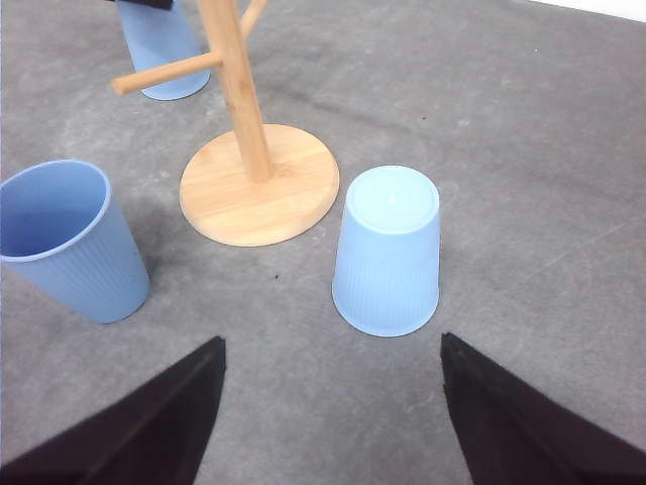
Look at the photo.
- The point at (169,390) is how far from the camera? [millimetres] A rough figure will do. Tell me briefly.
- Around 93 mm.
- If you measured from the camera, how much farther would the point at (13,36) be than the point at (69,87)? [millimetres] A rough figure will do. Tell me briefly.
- Approximately 83 mm.
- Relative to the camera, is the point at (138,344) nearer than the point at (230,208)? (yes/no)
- yes
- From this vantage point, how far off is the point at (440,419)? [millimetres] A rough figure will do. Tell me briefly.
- Close to 303 mm.
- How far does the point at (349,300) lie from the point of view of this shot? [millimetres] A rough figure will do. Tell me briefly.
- Close to 329 mm.
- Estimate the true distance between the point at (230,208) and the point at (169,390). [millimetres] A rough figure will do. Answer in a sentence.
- They're about 326 mm apart.
